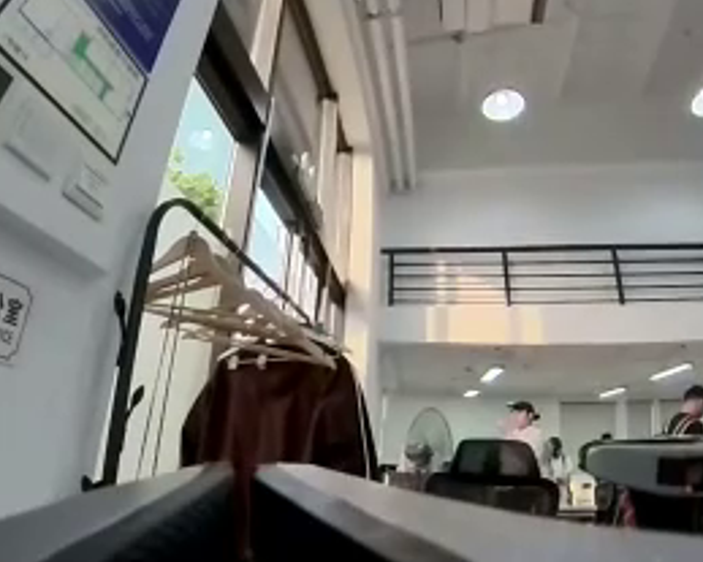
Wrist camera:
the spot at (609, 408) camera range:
231.9 in
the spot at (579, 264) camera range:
221.8 in
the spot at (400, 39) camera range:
157.1 in
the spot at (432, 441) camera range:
139.7 in
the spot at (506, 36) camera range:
178.9 in
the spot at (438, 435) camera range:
139.8 in
